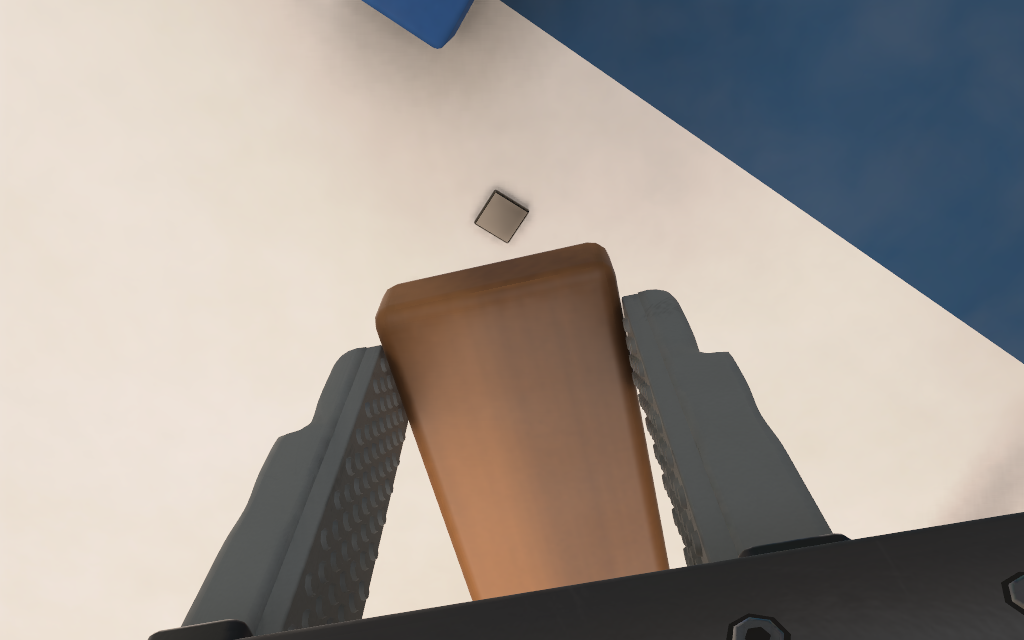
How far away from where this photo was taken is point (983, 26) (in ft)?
0.93

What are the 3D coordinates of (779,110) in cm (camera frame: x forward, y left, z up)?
(29.6, -11.1, 8.7)

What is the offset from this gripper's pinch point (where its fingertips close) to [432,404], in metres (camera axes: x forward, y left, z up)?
(-0.001, 0.016, -0.009)

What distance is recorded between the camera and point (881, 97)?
0.29 metres

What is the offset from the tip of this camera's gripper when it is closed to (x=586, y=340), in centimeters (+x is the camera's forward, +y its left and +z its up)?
(-0.8, -1.5, 0.4)

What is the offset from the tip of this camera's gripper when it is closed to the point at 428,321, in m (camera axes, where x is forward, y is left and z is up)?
(-0.010, 0.016, 0.008)

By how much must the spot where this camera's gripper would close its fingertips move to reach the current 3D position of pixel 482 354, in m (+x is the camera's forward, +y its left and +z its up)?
(-0.007, 0.006, 0.002)

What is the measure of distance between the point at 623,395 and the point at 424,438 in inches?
1.72

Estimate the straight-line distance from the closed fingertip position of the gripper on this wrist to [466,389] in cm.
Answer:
1.1

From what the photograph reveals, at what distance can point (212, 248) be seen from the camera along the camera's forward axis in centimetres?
32.2

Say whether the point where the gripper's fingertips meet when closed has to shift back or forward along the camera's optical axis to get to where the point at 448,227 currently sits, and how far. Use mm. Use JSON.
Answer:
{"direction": "forward", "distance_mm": 165}

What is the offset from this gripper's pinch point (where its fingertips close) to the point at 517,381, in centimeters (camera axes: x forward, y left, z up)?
(-0.4, -0.1, -0.4)

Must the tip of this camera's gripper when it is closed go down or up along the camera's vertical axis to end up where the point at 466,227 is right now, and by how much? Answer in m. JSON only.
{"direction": "up", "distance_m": 0.050}

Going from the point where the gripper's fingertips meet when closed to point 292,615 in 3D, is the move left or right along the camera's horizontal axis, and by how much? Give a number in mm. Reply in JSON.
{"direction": "left", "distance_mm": 27}

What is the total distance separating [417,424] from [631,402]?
46 millimetres

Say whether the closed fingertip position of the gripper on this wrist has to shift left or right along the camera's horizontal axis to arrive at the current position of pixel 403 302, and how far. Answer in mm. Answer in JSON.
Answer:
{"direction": "left", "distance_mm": 22}

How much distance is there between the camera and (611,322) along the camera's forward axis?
0.14 m

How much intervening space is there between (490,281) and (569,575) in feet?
0.25

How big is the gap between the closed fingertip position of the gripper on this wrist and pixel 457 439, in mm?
21

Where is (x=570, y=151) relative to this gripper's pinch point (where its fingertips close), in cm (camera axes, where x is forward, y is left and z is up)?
(15.1, -2.5, 8.0)
